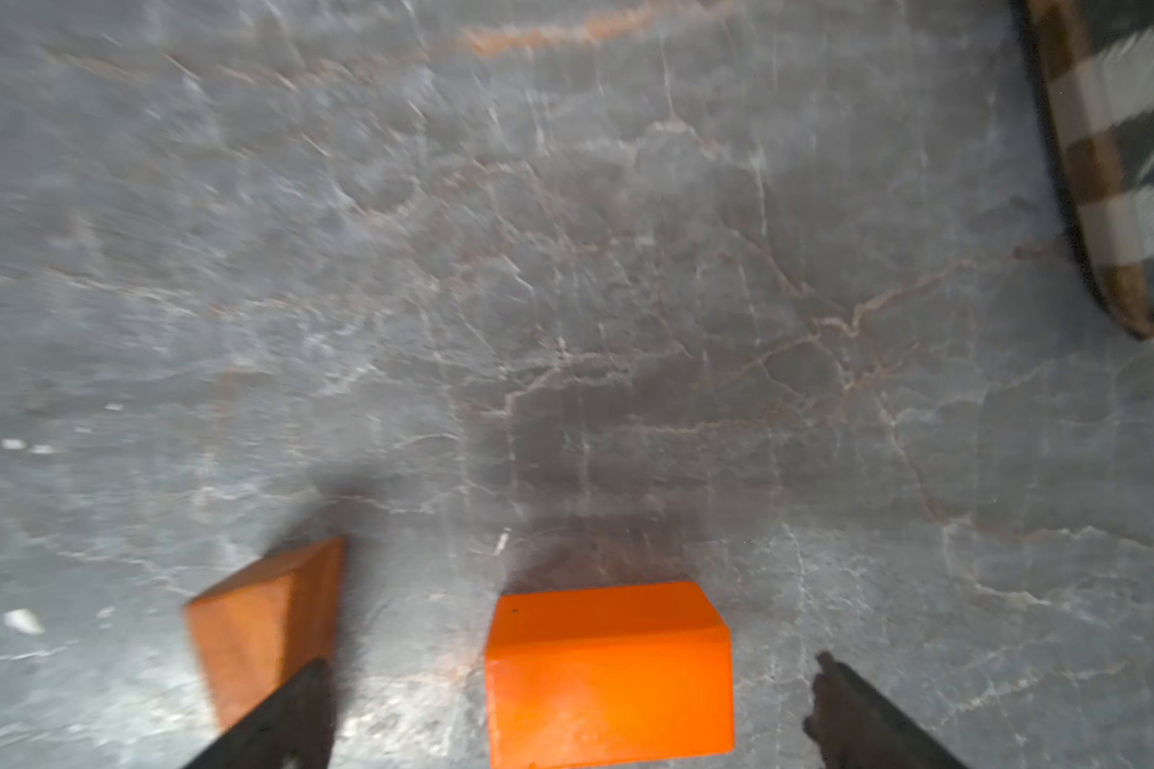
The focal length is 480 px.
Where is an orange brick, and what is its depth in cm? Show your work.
Location: (606, 665)
Endpoints: (486, 687), (731, 667)
Size in the image = sqrt((731 - 486)^2 + (687 - 667)^2) = 246 px
True size ≈ 5.9 cm
Distance = focal length * true size / size in the image = 480 * 5.9 / 246 = 11.5 cm
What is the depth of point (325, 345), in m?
0.136
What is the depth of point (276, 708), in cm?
7.9
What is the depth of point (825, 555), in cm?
14.8
